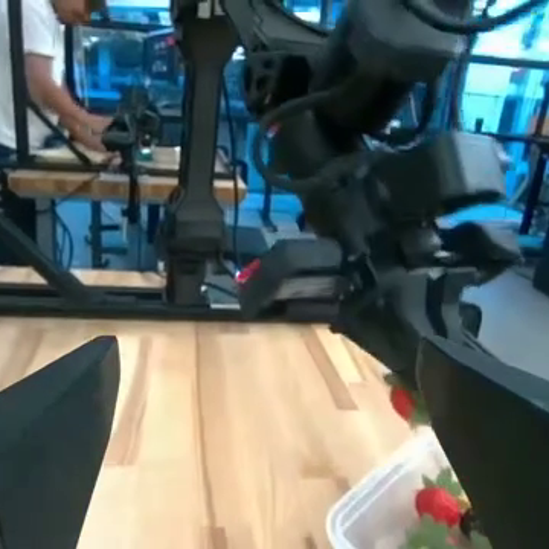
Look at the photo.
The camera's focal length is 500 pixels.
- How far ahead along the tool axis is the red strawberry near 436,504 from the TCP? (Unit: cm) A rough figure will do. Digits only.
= 18
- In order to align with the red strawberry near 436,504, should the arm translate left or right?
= right
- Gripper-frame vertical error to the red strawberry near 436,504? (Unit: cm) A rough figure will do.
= 23 down
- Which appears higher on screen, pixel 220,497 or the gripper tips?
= the gripper tips
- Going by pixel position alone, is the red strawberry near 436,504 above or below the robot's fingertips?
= below
